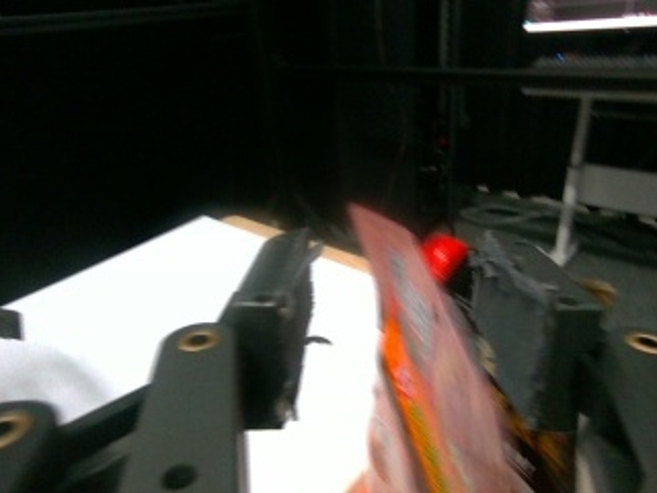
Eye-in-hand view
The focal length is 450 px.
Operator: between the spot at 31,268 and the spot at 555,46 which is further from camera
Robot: Looks like the spot at 555,46.
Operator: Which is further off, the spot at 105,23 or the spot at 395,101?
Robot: The more distant is the spot at 395,101.
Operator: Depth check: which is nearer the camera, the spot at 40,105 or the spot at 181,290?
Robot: Looks like the spot at 181,290.
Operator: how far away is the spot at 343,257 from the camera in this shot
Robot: Estimated at 69.6 centimetres.
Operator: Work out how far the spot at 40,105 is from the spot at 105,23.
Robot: roughly 26.1 centimetres
